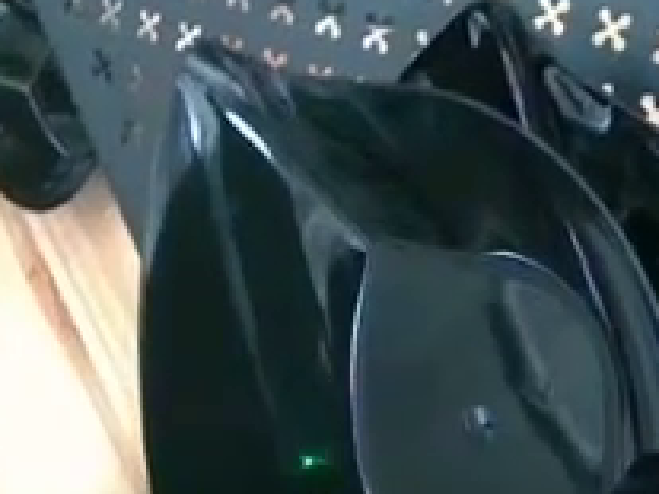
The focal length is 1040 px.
<question>How far is the round scalloped plate at column 425, row 393 from the spot at pixel column 647, row 368? (Unit: centimeters) Leave out the unit.</question>
<answer>2.7</answer>
<question>How far is the spot at pixel column 463, row 218 from the spot at pixel column 405, row 58? (Unit: centimeters) Leave out the unit.</question>
<answer>6.6</answer>
<question>How far is the spot at pixel column 198, row 218 from the spot at pixel column 561, row 199? (Unit: centimeters) Leave out the unit.</question>
<answer>4.8</answer>
